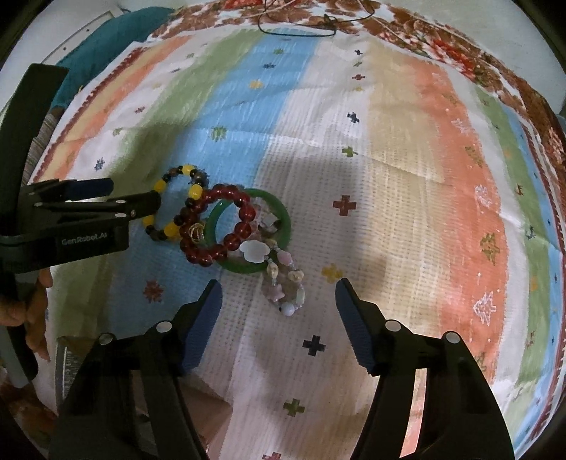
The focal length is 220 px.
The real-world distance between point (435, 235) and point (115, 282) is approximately 313 millimeters.
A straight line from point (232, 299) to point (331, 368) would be 94 millimeters long.
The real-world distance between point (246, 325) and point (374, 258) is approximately 114 millimeters.
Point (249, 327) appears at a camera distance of 152 millimeters.
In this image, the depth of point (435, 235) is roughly 169 millimeters.
